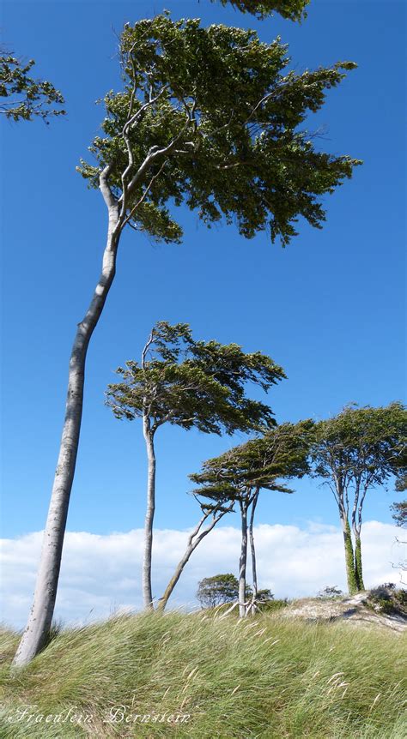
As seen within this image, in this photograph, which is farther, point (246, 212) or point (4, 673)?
point (246, 212)

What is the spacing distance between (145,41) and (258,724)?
35.0ft

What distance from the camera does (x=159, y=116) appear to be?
9.86 metres

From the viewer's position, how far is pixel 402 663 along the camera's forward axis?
19.2 feet

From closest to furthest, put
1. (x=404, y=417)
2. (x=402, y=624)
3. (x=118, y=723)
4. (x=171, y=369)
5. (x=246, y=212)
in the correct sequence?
1. (x=118, y=723)
2. (x=246, y=212)
3. (x=171, y=369)
4. (x=402, y=624)
5. (x=404, y=417)

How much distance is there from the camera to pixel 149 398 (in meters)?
17.7

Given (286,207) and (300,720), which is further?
(286,207)

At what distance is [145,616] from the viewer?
6047 millimetres

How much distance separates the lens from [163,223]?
11.5 meters

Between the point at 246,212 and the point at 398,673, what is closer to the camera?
the point at 398,673

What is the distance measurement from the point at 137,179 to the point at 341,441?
80.5 ft

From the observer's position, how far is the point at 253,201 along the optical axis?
390 inches

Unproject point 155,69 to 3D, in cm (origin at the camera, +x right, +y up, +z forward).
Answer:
(-96, 602, 892)

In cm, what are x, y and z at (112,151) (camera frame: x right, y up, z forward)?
(-206, 493, 1003)

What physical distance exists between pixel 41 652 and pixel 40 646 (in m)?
0.11

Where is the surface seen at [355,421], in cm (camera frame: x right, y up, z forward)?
(978, -333, 2852)

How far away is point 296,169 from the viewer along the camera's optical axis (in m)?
9.07

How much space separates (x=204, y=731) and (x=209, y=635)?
4.87ft

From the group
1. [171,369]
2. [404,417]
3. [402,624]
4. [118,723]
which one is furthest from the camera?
[404,417]

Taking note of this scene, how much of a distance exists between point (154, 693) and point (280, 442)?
18.4 meters

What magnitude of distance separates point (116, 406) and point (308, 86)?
13851 mm

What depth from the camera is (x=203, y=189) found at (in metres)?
10.4

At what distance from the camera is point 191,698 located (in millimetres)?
4371
